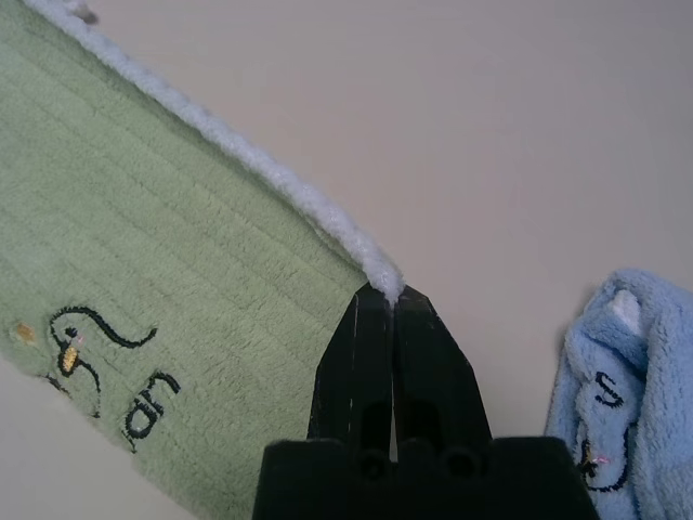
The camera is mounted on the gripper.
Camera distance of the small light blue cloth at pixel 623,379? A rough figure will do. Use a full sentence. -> The small light blue cloth at pixel 623,379 appears at a camera distance of 6 inches.
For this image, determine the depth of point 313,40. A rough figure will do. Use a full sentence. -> The camera depth at point 313,40 is 10 inches.
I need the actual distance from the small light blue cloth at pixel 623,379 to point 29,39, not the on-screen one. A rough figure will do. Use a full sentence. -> Point 29,39 lies at a distance from the small light blue cloth at pixel 623,379 of about 12 inches.
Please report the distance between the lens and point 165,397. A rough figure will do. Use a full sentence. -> Looking through the camera, point 165,397 is about 5 inches away.
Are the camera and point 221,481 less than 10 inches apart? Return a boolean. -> True
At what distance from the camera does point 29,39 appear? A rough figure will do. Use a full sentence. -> Point 29,39 has a depth from the camera of 8 inches.
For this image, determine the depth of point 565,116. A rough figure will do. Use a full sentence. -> The distance between the lens and point 565,116 is 11 inches.
